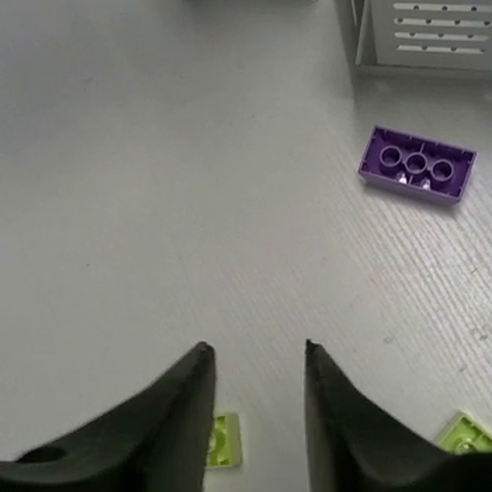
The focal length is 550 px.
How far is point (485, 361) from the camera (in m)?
0.328
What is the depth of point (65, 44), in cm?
43.1
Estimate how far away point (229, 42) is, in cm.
39.7
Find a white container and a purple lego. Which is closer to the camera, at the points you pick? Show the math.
White container: pixel (456, 13), depth ~ 27.8 cm
Purple lego: pixel (412, 166), depth ~ 34.4 cm
Comparison: 27.8 < 34.4
Closer: white container
